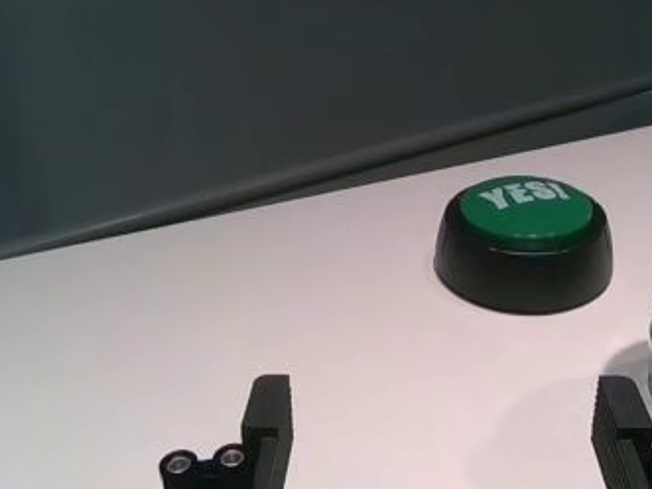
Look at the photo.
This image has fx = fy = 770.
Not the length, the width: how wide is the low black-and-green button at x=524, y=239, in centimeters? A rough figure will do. approx. 8 centimeters
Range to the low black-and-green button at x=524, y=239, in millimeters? approx. 337 millimeters
